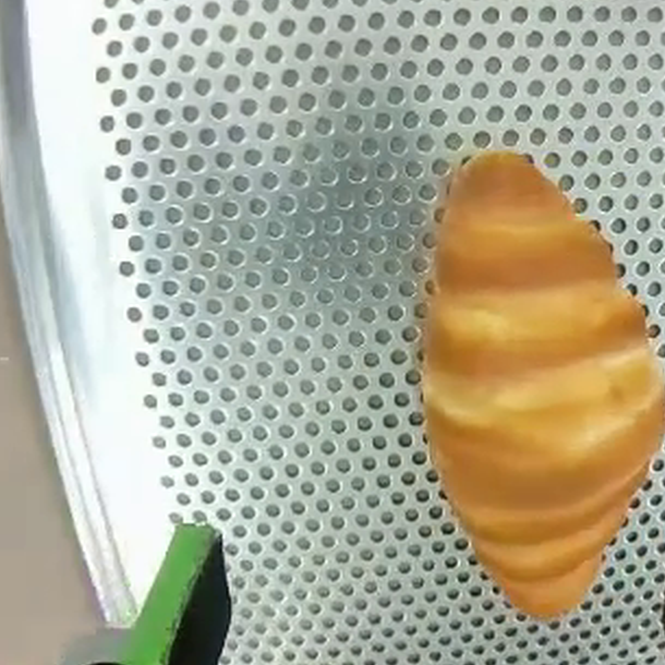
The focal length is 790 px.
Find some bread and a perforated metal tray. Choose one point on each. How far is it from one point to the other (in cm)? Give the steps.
Bread: at (543, 384), depth ≈ 19.5 cm
Perforated metal tray: at (249, 77), depth ≈ 20.4 cm
Difference in the image plane ≈ 11.4 cm
Depth difference = 20.4 − 19.5 = 0.9 cm
Straight-line distance = √(difference in the image plane² + depth difference²) = √(11.4² + 0.9²) = 11.4 cm
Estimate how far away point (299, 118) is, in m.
0.21
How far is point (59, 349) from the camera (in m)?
0.22
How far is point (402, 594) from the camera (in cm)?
26.2
